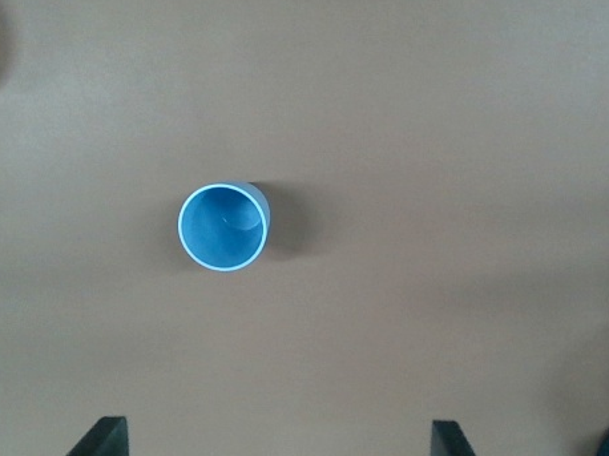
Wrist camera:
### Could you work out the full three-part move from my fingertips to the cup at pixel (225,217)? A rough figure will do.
left 3 inches, then up 2 inches, then forward 16 inches

